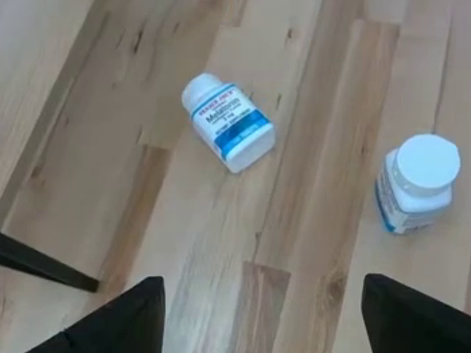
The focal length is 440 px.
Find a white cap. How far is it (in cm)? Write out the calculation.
Pixel: (206, 82)
Edges: (183, 104), (214, 76)
Span in the image = √((214 − 183)² + (104 − 76)²) = 42 px
Physical span ≈ 3.7 cm
Depth = focal length × physical span / span in the image = 440 × 3.7 / 42 = 38.8 cm
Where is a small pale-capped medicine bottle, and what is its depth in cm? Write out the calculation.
Pixel: (236, 130)
Edges: (192, 80), (259, 157)
Span in the image = √((259 − 192)² + (157 − 80)²) = 102 px
Physical span ≈ 9.0 cm
Depth = focal length × physical span / span in the image = 440 × 9.0 / 102 = 38.8 cm
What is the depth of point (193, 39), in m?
0.447
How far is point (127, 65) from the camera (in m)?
0.448
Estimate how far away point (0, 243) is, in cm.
24.7
